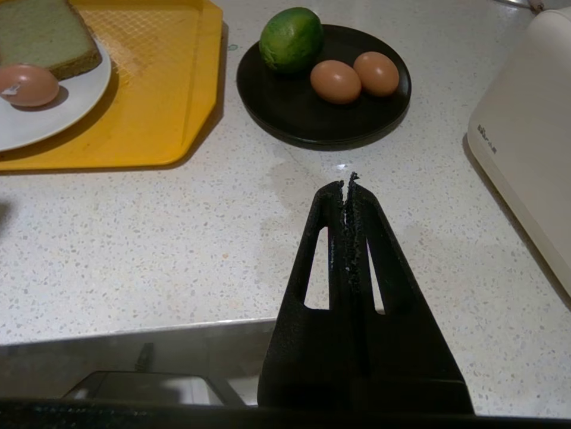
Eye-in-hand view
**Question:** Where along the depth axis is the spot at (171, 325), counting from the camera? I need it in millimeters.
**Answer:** 320 mm

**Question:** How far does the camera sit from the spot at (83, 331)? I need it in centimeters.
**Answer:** 31.7 cm

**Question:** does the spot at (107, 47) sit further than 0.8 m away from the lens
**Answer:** no

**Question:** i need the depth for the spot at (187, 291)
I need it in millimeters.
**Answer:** 335 mm

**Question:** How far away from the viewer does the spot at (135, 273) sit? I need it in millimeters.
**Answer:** 342 mm

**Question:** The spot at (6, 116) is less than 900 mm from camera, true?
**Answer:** yes

